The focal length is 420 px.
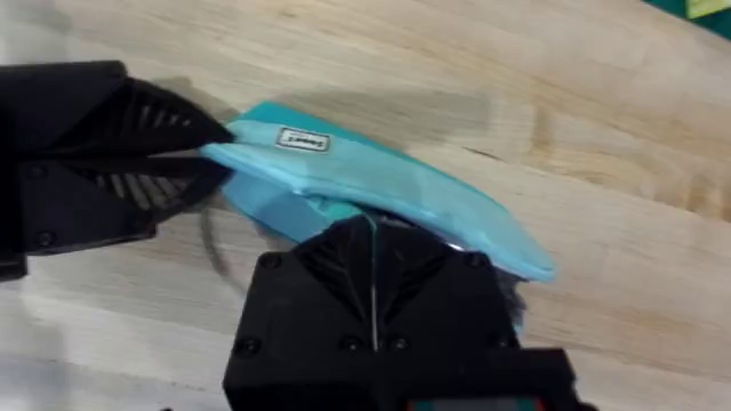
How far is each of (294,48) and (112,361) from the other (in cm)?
26.3

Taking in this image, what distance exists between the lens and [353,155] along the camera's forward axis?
244 mm

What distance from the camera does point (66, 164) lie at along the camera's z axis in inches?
7.51

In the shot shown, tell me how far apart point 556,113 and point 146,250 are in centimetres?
32.1

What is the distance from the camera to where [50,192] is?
0.184m

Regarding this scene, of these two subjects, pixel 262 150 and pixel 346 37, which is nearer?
pixel 262 150

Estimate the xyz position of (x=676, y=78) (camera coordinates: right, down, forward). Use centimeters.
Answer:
(24.1, -9.6, 32.9)

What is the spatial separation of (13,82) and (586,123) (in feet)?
1.163

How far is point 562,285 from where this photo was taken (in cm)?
34.0

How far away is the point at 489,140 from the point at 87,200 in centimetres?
25.8

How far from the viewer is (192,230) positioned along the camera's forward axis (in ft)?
0.986

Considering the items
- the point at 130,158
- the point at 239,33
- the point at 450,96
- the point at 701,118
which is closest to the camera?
the point at 130,158

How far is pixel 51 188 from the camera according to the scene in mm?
184

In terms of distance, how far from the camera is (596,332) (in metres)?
0.350

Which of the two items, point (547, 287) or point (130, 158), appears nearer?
point (130, 158)

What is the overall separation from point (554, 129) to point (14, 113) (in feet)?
1.080

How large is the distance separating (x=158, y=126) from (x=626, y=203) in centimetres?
34.2

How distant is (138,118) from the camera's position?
0.687 ft

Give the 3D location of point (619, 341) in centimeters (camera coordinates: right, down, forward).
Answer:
(21.1, 12.1, 35.3)

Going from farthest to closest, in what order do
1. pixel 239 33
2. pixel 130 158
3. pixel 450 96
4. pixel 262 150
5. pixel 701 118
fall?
pixel 701 118
pixel 450 96
pixel 239 33
pixel 262 150
pixel 130 158

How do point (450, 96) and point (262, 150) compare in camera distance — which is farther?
point (450, 96)

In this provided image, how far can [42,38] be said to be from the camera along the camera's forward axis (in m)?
0.274

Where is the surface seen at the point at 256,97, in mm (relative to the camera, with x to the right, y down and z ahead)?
(-80, -72, 294)
